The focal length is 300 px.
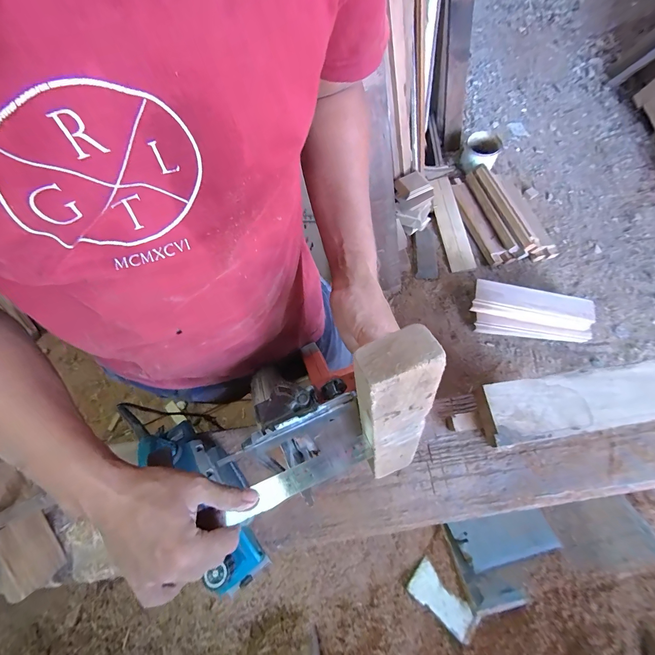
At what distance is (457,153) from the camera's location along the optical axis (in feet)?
5.61

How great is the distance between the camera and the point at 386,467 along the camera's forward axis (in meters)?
0.41

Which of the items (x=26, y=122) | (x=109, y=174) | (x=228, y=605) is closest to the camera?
(x=26, y=122)

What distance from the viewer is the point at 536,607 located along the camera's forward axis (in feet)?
2.59

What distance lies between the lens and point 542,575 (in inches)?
32.78

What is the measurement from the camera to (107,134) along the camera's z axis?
156 millimetres

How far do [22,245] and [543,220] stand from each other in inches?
78.92

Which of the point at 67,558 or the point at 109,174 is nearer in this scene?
the point at 109,174

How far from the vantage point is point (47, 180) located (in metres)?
0.16

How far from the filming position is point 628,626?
74.9 centimetres

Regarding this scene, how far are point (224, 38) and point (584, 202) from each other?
2.13m

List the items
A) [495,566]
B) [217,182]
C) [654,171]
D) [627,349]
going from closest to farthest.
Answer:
[217,182] < [495,566] < [627,349] < [654,171]

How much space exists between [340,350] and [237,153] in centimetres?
43.3

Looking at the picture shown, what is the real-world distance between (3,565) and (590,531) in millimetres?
1375

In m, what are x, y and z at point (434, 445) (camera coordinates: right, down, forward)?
(0.195, 0.215, 0.544)

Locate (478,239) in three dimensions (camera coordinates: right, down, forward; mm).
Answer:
(749, -439, 1481)

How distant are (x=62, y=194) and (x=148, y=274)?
7.0cm

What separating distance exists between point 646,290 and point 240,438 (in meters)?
1.88

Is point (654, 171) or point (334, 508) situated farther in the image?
point (654, 171)

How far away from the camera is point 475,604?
2.675 ft

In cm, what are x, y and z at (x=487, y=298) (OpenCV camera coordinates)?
(65.3, -11.7, 121.8)

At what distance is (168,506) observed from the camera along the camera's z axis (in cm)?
27.1
